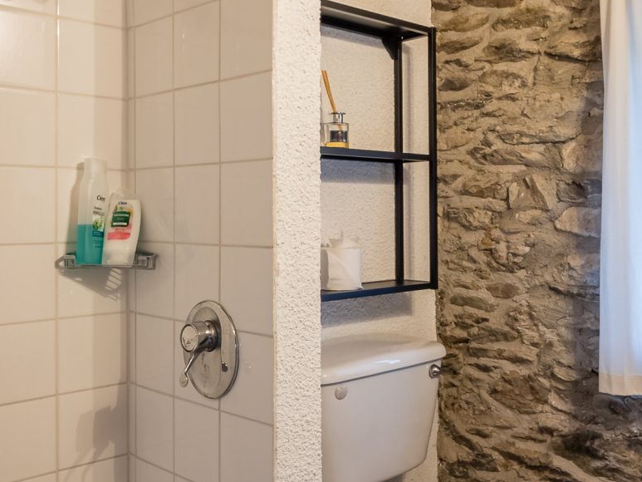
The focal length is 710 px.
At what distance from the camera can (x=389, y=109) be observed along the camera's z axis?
85.6 inches

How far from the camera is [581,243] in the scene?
1.88 metres

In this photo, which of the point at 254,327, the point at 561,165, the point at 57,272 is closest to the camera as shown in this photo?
the point at 254,327

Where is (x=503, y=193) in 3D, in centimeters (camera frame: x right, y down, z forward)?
(54, -14, 205)

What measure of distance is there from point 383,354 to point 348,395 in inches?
5.9

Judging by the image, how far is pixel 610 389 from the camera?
69.0 inches

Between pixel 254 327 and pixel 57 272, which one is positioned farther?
pixel 57 272

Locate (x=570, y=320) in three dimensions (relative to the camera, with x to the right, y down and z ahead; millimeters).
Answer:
(685, 217, 1910)

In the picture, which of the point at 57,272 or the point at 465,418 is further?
the point at 465,418

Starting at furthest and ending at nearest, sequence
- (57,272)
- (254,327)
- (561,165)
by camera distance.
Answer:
1. (561,165)
2. (57,272)
3. (254,327)

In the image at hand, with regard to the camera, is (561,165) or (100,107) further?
(561,165)

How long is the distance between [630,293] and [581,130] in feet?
1.52

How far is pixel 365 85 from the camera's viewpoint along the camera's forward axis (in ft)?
6.89

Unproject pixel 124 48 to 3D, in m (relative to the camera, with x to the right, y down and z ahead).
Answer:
(-0.44, -0.43, 1.60)

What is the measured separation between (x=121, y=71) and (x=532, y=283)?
1.23m

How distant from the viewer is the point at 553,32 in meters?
1.91

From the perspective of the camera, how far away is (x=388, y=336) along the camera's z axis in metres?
2.08

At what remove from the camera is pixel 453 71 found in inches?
86.0

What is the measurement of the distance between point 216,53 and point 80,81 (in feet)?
1.20

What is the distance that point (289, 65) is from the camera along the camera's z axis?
125 cm

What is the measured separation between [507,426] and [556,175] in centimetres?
75

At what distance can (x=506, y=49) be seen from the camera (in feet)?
6.65

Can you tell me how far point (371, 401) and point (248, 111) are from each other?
882 mm
